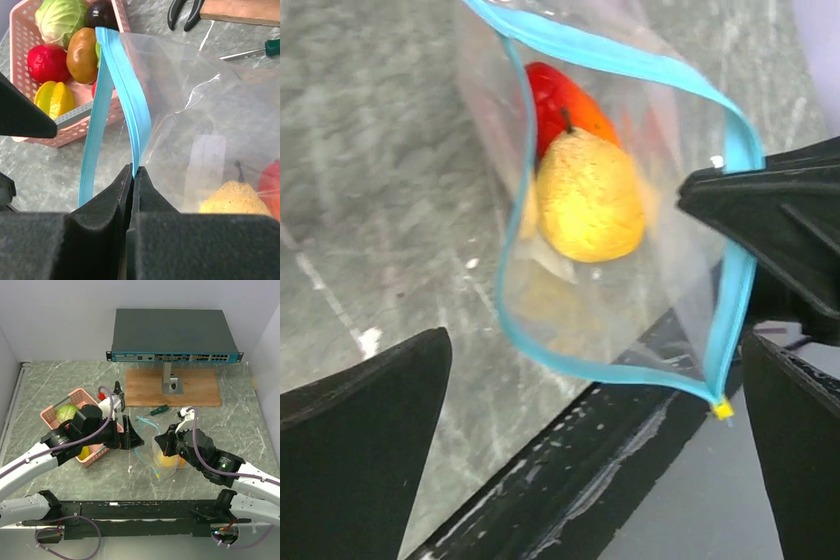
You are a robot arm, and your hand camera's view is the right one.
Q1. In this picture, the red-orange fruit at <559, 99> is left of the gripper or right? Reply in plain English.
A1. Relative to the end effector, the red-orange fruit at <559, 99> falls on the left.

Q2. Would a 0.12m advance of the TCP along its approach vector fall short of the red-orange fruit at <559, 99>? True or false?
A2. true

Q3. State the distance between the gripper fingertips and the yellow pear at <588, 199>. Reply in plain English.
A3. Straight-line range from the fingertips to the yellow pear at <588, 199>: 0.147m.

